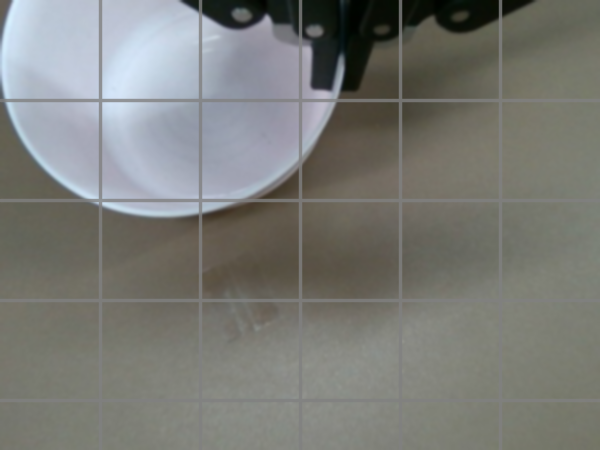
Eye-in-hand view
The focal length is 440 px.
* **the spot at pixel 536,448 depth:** 15.4 cm
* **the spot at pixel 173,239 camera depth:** 17.4 cm
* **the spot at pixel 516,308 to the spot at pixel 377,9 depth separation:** 5.5 cm
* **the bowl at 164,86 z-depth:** 19.4 cm
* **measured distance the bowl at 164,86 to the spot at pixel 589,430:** 21.5 cm
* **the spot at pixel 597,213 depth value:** 17.1 cm
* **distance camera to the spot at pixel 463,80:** 18.4 cm
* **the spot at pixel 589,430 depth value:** 15.4 cm
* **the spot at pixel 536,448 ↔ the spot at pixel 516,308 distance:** 5.0 cm
